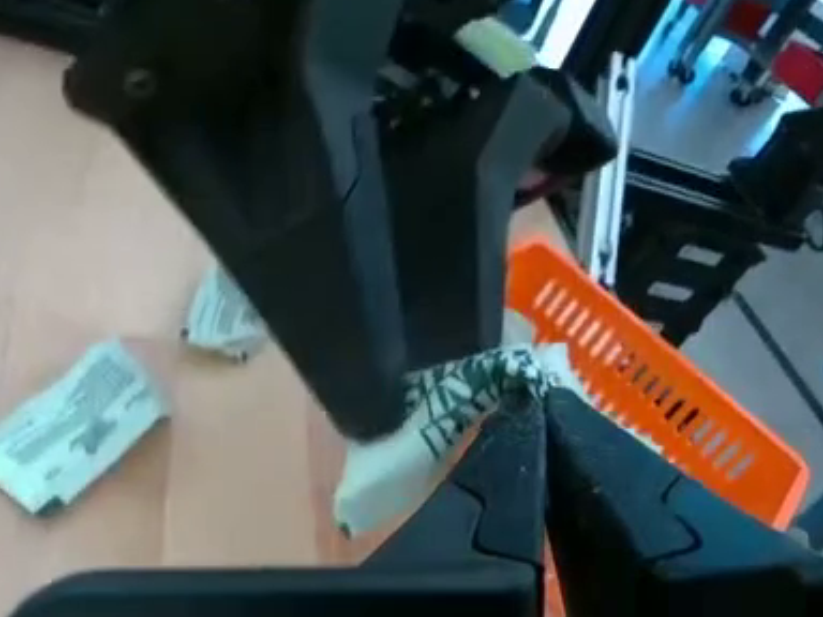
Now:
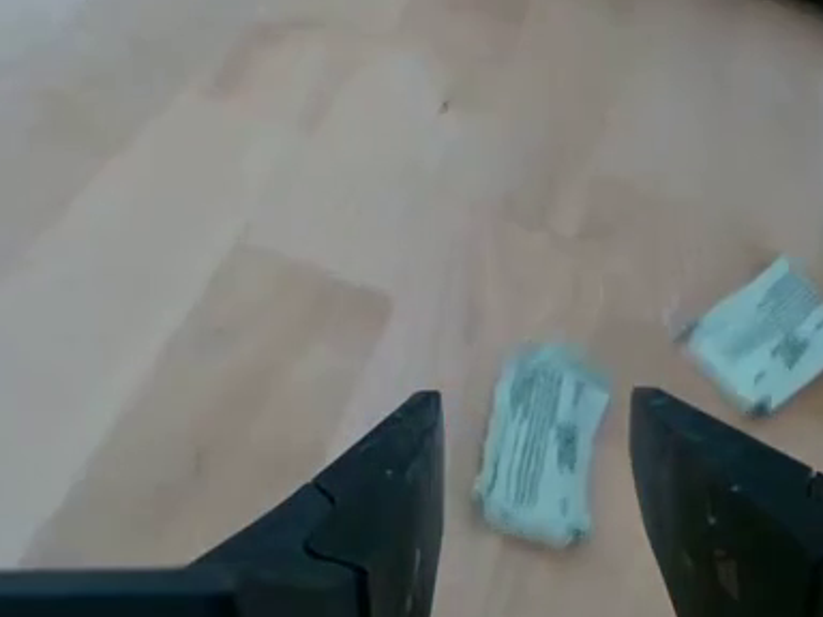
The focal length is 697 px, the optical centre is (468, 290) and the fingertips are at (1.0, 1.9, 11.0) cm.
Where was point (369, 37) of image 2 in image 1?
out of view
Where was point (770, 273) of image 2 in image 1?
[85, 361]
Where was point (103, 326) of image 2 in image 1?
out of view
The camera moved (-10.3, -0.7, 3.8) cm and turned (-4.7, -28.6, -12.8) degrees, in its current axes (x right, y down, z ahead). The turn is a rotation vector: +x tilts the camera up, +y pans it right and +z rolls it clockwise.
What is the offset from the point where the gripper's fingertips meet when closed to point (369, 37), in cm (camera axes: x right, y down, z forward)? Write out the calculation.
Same point in image 1: out of view, so can't triangulate
Estimated depth ≈ 27.3 cm
Right of the camera = (x - centre x) · depth / focal length = (369 - 468) · 27.3 / 697 = -3.9 cm
Down from the camera = (y - centre y) · depth / focal length = (37 - 290) · 27.3 / 697 = -9.9 cm
Offset = (right, down, depth) - fingertips = (-3.9, -9.9, 27.3) - (1.0, 1.9, 11.0) = (-4.9, -11.8, 16.3) cm
Between the fingers? no
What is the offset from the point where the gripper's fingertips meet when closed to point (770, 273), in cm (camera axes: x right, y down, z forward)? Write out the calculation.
Same point in image 1: (85, 361)
Lens distortion: small
With the camera's turn undone = (85, 361) rotated by (4.7, 28.6, 12.8) degrees = (464, 258)
Shift in x = 464 - 770 = -306 px
Pixels from centre = 464 - 468 = -4 px
Depth = (focal length · move right - pixels from centre · move ahead) / shift = (697 · (-10.3) - (-4) · 3.8) / (-306) = (-7179.1 - (-15.2)) / (-306) = -7163.9 / (-306) = 23.4 cm
Right of the camera = (x - centre x) · depth / focal length = (770 - 468) · 23.4 / 697 = 10.1 cm
Down from the camera = (y - centre y) · depth / focal length = (273 - 290) · 23.4 / 697 = -0.6 cm
Offset = (right, down, depth) - fingertips = (10.1, -0.6, 23.4) - (1.0, 1.9, 11.0) = (9.1, -2.5, 12.4) cm
Between the fingers? no
